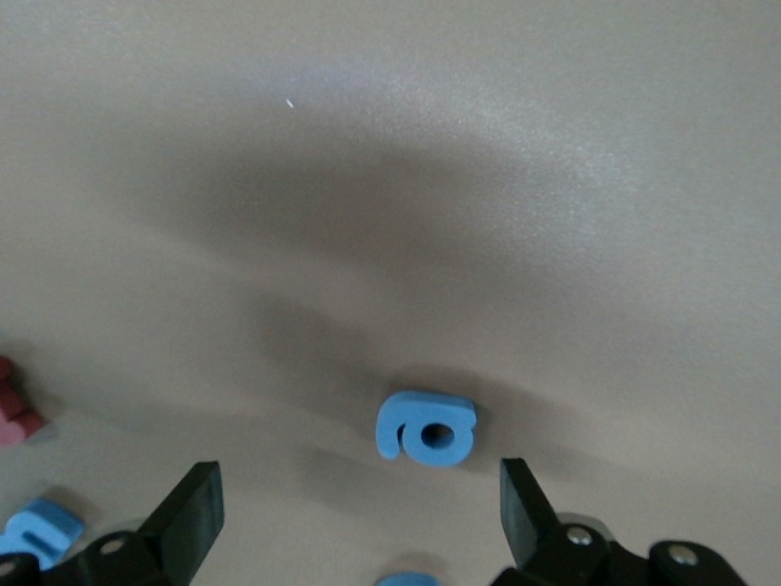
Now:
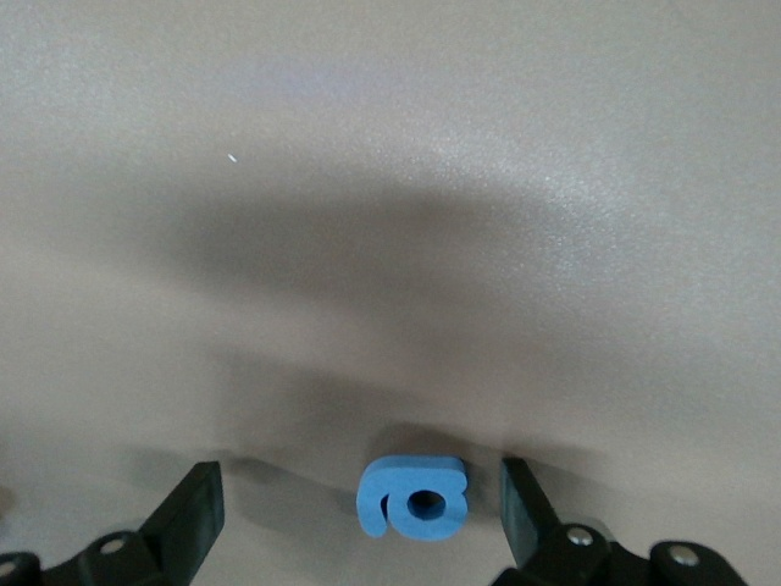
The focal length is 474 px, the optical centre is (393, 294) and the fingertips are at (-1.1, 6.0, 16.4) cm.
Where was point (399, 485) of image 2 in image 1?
[416, 417]
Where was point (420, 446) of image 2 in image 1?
[434, 384]
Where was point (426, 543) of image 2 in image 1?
[434, 468]
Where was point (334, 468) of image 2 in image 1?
[354, 398]
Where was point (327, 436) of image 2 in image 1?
[345, 371]
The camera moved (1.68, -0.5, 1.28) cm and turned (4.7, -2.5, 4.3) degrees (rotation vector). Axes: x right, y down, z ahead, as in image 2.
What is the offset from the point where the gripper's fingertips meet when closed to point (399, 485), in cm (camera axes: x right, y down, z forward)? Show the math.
Match in image 1: (416, 417)
Lens distortion: small
Without the rotation = (416, 417) rotated by (-4.7, 2.5, -4.3) degrees = (449, 457)
Shift in x = 449 − 399 = 50 px
Pixels from centre = 449 − 393 = 56 px
Depth = (focal length × move right − pixels from centre × move ahead) / shift = (474 × 1.68 − 56 × 1.28) / 50 = (796.32 − 71.68) / 50 = 724.64 / 50 = 14.5 cm
Right of the camera = (x − centre x) × depth / focal length = (399 − 393) × 14.5 / 474 = 0.2 cm
Down from the camera = (y − centre y) × depth / focal length = (485 − 294) × 14.5 / 474 = 5.8 cm
From the fingertips = (right, down, depth) − fingertips = (0.2, 5.8, 14.5) − (-1.1, 6.0, 16.4) = (1.3, -0.2, -1.9) cm
Between the fingers? yes
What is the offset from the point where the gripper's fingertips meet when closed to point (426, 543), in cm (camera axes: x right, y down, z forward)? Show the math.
Match in image 1: (434, 468)
Lens distortion: small
Without the rotation = (434, 468) rotated by (-4.7, 2.5, -4.3) degrees = (472, 510)
Shift in x = 472 − 426 = 46 px
Pixels from centre = 472 − 393 = 79 px
Depth = (focal length × move right − pixels from centre × move ahead) / shift = (474 × 1.68 − 79 × 1.28) / 46 = (796.32 − 101.12) / 46 = 695.2 / 46 = 15.1 cm
Right of the camera = (x − centre x) × depth / focal length = (426 − 393) × 15.1 / 474 = 1.1 cm
Down from the camera = (y − centre y) × depth / focal length = (543 − 294) × 15.1 / 474 = 7.9 cm
From the fingertips = (right, down, depth) − fingertips = (1.1, 7.9, 15.1) − (-1.1, 6.0, 16.4) = (2.2, 1.9, -1.3) cm
Between the fingers? no
